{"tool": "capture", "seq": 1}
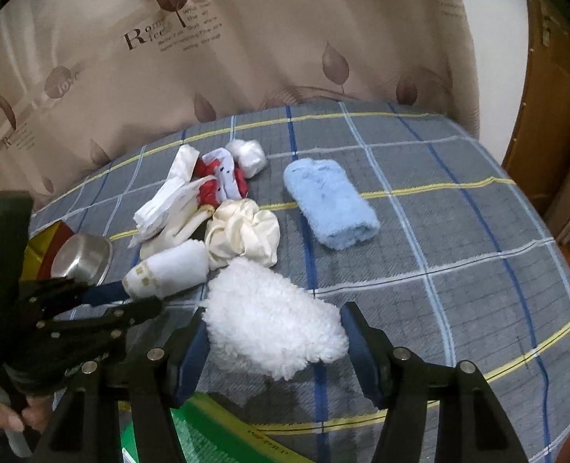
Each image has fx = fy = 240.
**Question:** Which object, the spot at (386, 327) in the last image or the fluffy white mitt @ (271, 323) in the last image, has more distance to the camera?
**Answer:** The spot at (386, 327) in the last image

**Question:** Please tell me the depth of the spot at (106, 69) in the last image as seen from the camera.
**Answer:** Roughly 303 mm

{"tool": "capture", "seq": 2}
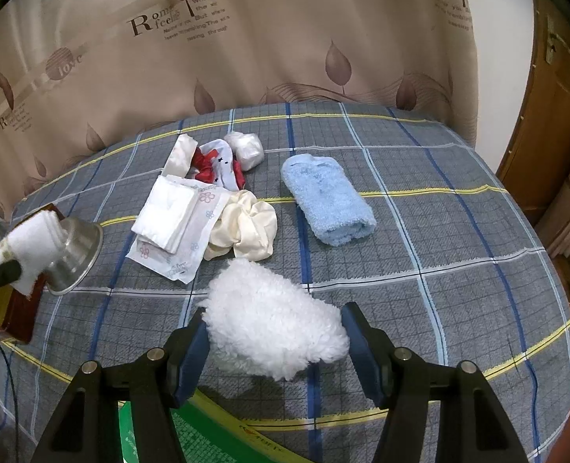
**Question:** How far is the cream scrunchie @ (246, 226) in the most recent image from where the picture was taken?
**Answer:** Roughly 204 mm

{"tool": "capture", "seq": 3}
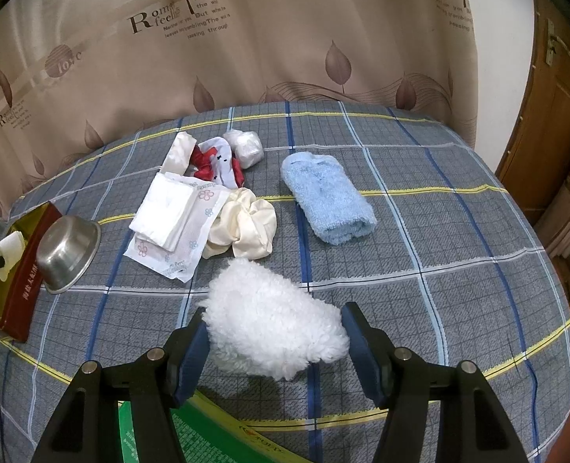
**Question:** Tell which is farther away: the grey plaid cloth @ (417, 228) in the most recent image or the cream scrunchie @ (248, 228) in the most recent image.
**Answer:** The grey plaid cloth

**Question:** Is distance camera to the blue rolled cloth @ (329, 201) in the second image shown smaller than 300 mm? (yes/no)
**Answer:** Yes

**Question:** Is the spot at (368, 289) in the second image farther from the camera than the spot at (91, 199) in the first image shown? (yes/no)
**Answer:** No

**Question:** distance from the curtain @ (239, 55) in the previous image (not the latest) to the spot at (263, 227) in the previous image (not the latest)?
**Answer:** Roughly 349 mm

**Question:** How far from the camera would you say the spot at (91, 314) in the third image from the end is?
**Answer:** Roughly 215 mm

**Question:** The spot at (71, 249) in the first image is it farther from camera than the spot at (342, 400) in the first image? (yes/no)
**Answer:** Yes

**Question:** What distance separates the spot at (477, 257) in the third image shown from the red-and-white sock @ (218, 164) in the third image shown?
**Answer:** Roughly 314 mm

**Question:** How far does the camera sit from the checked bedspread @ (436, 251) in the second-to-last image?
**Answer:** Roughly 210 mm

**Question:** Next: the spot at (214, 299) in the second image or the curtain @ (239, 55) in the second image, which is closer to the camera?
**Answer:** The spot at (214, 299) in the second image

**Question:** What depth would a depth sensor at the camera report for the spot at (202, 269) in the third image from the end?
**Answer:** Roughly 212 mm

